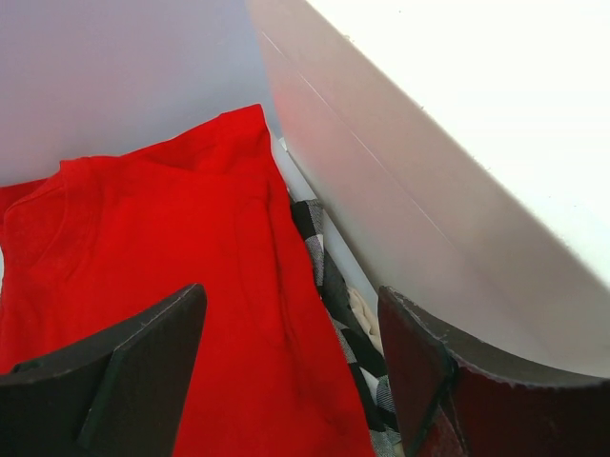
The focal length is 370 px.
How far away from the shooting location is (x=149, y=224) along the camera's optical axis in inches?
12.40

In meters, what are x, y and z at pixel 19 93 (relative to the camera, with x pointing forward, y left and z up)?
(0.265, 0.210, 0.099)

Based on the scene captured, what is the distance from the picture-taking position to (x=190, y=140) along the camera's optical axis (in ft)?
1.119

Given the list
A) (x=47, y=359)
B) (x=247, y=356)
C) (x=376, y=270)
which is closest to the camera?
(x=47, y=359)

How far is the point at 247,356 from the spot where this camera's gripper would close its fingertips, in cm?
10.4

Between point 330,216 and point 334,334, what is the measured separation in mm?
100

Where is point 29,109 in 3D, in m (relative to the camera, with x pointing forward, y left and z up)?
(0.276, 0.212, 0.091)

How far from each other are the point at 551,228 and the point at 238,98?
0.342m

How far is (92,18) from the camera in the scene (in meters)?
0.260

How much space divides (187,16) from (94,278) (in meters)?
0.226

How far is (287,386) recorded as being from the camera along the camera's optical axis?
210 millimetres

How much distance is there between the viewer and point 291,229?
282 millimetres

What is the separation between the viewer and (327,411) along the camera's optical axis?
20.0 cm

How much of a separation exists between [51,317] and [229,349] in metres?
0.159

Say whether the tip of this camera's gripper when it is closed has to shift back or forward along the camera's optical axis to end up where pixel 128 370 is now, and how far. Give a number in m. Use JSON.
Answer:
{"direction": "back", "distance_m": 0.065}

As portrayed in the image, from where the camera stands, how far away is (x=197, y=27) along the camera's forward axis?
1.017ft

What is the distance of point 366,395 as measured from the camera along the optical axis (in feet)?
0.706

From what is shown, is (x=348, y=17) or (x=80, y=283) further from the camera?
(x=80, y=283)

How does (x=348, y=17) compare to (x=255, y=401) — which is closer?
(x=348, y=17)

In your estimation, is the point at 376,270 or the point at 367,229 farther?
the point at 376,270

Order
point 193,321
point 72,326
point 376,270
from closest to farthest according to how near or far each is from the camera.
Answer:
point 193,321 → point 376,270 → point 72,326

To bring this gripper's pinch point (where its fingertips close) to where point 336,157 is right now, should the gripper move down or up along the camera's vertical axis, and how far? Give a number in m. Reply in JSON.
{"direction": "up", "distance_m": 0.067}

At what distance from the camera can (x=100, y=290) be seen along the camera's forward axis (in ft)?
0.961

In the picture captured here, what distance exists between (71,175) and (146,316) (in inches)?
10.34

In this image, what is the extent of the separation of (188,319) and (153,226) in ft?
0.697

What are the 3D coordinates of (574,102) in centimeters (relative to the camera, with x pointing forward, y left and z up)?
(15.0, -10.7, 5.3)

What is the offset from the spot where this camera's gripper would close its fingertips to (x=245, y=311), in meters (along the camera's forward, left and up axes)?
(0.106, 0.037, -0.030)
